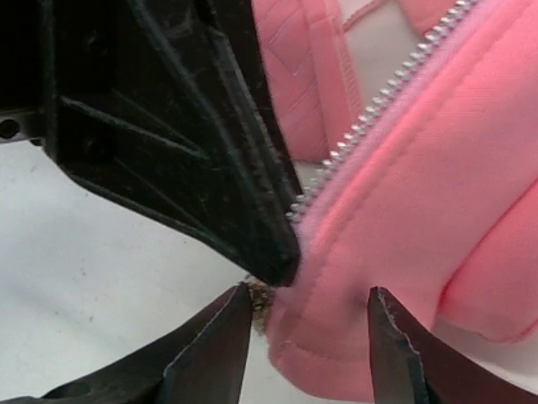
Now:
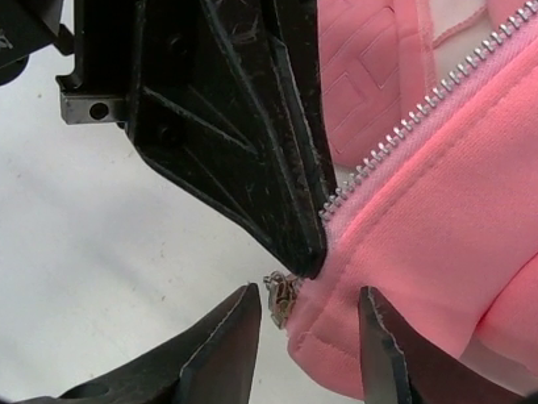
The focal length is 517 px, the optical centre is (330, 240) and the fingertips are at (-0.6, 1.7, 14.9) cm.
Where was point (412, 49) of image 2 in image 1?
[323, 34]
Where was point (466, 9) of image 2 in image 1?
out of view
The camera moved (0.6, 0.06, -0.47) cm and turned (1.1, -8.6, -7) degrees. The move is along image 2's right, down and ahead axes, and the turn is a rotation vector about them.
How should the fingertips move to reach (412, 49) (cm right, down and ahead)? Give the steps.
Same point in image 1: (323, 34)
Lens distortion: small
With the camera's turn undone = (323, 34) rotated by (-1.1, 8.6, 7) degrees = (425, 48)
Parallax in x = 425 - 412 = 13 px
Pixels from centre = 425 - 330 = 95 px
Depth = (focal length · move right - pixels from centre · move ahead) / parallax = (517 · 0.6 - 95 · (-0.47)) / 13 = (310.2 - (-44.65)) / 13 = 354.85 / 13 = 27.3 cm
Right of the camera = (x - centre x) · depth / focal length = (412 - 330) · 27.3 / 517 = 4.3 cm
Down from the camera = (y - centre y) · depth / focal length = (49 - 240) · 27.3 / 517 = -10.1 cm
From the fingertips = (right, down, depth) - fingertips = (4.3, -10.1, 27.3) - (-0.6, 1.7, 14.9) = (4.9, -11.8, 12.4) cm
If I closed now, would that point be between the fingertips? no
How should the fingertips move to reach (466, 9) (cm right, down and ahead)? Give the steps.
Same point in image 1: out of view, so can't triangulate
Estimated depth ≈ 27.9 cm
Right of the camera = (x - centre x) · depth / focal length = (466 - 330) · 27.9 / 517 = 7.3 cm
Down from the camera = (y - centre y) · depth / focal length = (9 - 240) · 27.9 / 517 = -12.5 cm
From the fingertips = (right, down, depth) - fingertips = (7.3, -12.5, 27.9) - (-0.6, 1.7, 14.9) = (7.9, -14.2, 13.0) cm
If I closed now, would that point be between the fingertips? no
